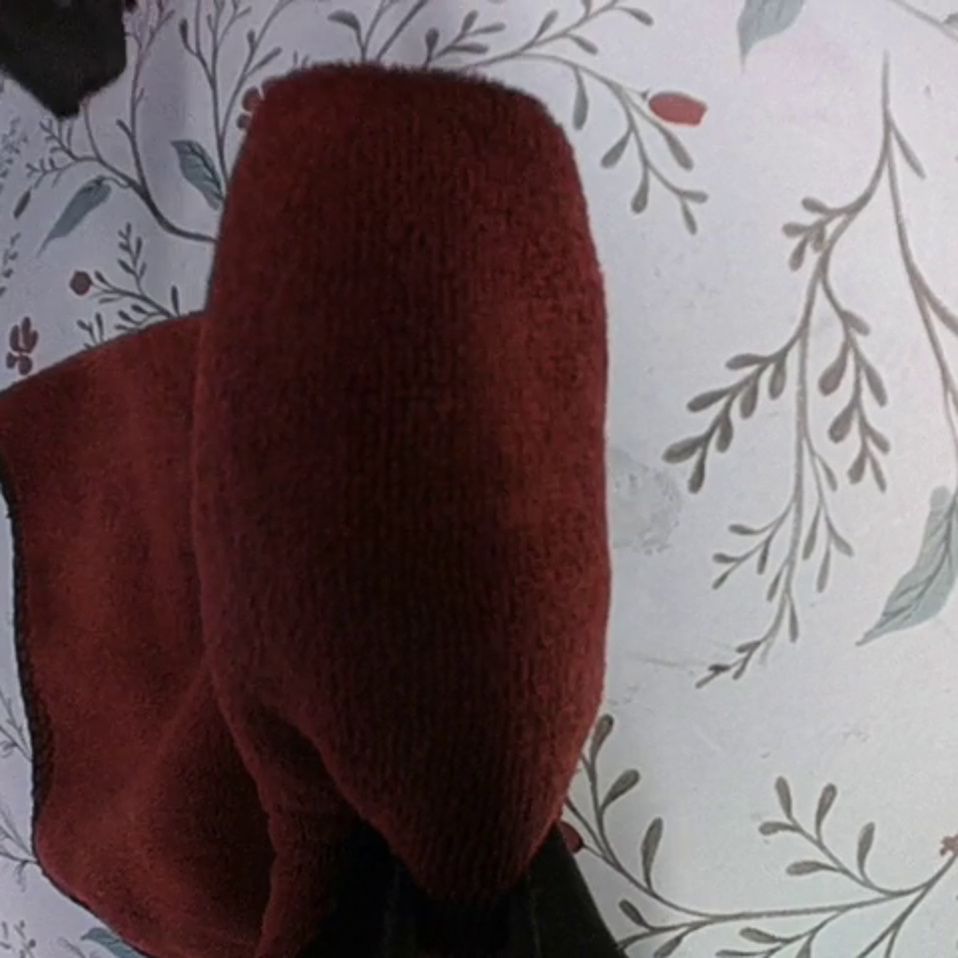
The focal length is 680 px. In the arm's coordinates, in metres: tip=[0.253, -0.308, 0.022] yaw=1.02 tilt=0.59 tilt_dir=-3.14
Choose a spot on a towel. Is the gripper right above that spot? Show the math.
Towel: at (310, 503)
Where the gripper would land: (502, 765)
Error right in the picture: about -0.004 m
Error up in the picture: about 0.047 m
Picture right, in the arm's axes = (cos(yaw), sin(yaw)) = (cos(1.02), sin(1.02)) = (0.523, 0.852)
Picture up, in the arm's axes = (-sin(yaw), cos(yaw)) = (-0.852, 0.523)
Move = error right * picture right + error up * picture up = -0.004 * (0.523, 0.852) + 0.047 * (-0.852, 0.523) = (-0.042, 0.021) m
New position = tip + move = (0.253, -0.308) + (-0.042, 0.021) = (0.211, -0.287) m
Length of the move = sqrt((-0.042)^2 + 0.021^2) = 0.047 m
Lined up (within 0.02 m)? 0.047 >= 0.02, so no
